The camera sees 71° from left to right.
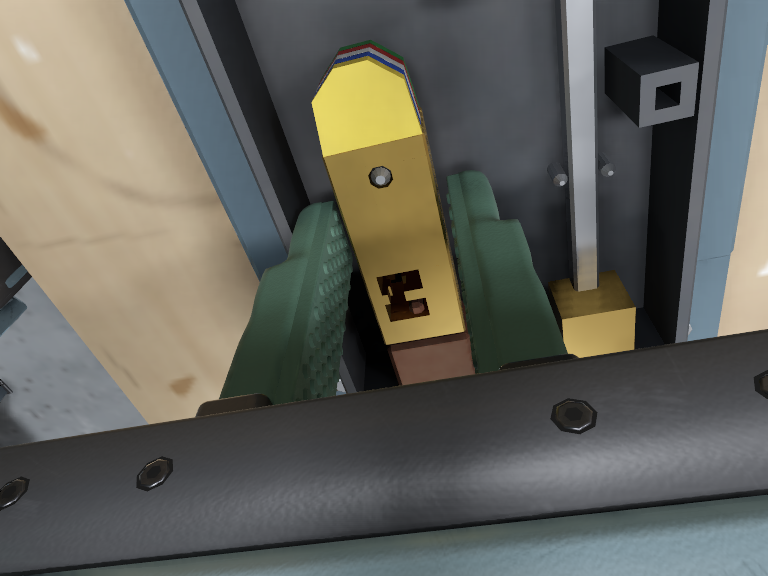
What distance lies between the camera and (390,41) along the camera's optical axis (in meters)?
0.14

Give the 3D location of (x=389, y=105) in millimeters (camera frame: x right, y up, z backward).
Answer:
(1, 43, -125)

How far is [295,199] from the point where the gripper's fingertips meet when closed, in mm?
30

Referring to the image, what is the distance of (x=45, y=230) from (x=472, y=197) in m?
0.15

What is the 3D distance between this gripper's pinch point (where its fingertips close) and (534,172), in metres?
0.04

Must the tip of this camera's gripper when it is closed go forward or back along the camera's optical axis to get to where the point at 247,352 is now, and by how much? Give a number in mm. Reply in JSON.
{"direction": "back", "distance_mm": 50}

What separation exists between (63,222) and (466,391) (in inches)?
6.97

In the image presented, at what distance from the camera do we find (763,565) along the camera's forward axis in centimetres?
4.2

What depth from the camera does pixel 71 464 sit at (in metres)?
0.07

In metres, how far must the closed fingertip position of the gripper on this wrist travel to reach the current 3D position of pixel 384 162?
0.02

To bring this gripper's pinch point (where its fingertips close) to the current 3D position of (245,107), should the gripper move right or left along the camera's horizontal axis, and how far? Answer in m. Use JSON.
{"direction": "left", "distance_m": 0.037}

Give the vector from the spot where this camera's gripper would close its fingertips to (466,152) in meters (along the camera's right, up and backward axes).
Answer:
(0.020, 0.020, -0.005)

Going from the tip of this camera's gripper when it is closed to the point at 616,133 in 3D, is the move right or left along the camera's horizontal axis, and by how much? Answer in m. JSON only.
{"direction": "right", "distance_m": 0.062}

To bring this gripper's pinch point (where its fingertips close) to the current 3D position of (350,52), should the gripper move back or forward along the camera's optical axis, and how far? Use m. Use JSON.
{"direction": "back", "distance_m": 0.022}

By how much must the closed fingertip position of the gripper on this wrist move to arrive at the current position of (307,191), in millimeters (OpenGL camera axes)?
(-27, 10, -14)

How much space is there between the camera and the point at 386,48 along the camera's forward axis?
13.6cm

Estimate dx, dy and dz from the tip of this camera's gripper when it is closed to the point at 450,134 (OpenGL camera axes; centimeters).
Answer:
(1.5, 2.4, -0.2)

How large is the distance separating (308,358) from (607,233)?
11.5 centimetres

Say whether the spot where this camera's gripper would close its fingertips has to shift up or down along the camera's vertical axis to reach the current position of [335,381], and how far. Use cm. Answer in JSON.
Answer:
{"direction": "down", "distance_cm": 4.0}

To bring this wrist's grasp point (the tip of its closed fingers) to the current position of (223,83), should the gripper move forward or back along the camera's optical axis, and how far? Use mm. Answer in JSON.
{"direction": "back", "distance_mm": 31}
